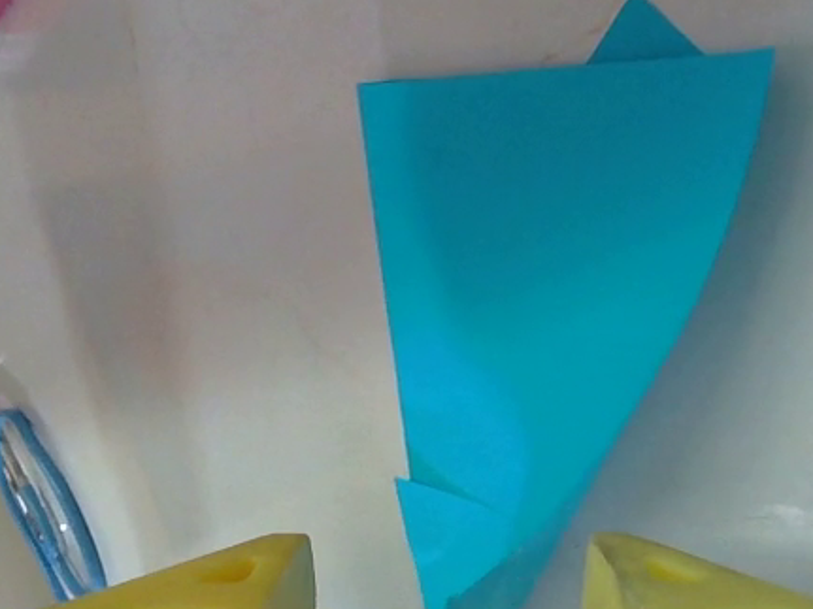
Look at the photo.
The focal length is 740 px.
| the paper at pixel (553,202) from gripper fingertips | 72 millimeters |
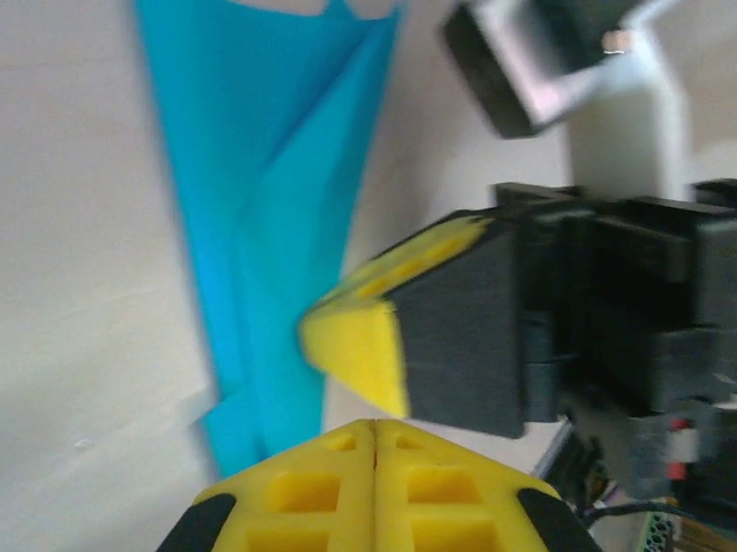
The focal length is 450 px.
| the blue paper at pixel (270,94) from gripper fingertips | 97 millimeters |
